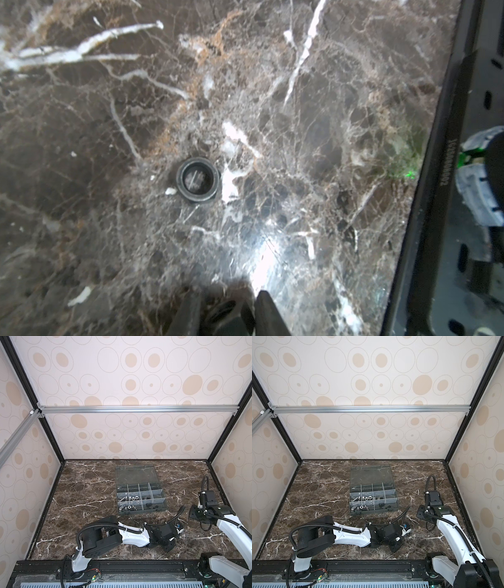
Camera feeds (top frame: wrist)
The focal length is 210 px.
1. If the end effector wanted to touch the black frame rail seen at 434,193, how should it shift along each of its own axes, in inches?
right by 5.3, up by 0.9 and forward by 2.2
